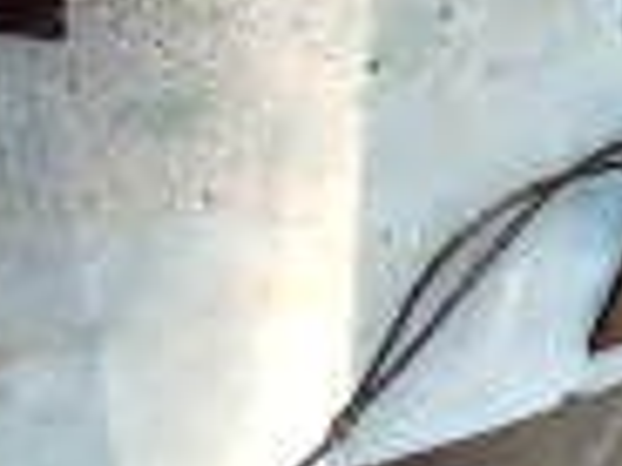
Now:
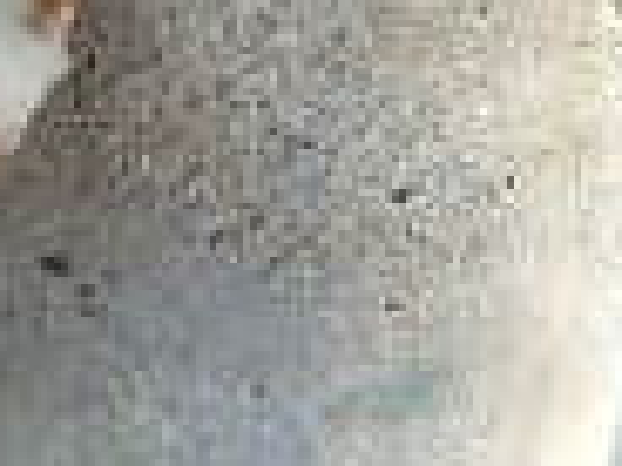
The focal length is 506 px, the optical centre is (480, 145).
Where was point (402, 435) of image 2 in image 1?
[166, 150]
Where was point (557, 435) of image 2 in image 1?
[295, 193]
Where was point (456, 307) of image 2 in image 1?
[202, 56]
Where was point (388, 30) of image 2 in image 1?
out of view
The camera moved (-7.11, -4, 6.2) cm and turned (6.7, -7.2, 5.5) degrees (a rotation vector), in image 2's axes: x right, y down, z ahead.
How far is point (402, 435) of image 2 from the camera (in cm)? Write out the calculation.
Same point in image 1: (166, 150)
Lens distortion: too large to triangulate
Depth ~ 11.3 cm
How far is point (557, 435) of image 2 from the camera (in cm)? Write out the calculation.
Same point in image 1: (295, 193)
Lens distortion: too large to triangulate
Depth ~ 14.3 cm
